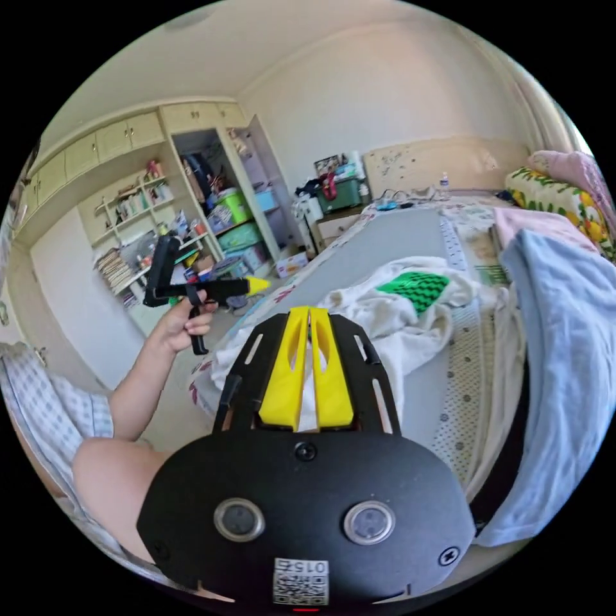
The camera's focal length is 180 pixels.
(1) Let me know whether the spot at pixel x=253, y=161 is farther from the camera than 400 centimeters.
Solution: No.
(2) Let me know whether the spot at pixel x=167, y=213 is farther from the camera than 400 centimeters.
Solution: No.
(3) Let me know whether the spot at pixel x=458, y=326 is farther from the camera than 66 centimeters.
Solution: No.
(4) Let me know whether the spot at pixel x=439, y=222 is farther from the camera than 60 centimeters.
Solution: Yes.
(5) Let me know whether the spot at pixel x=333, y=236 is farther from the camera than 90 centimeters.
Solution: Yes.
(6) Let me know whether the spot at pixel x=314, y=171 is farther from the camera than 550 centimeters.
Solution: No.
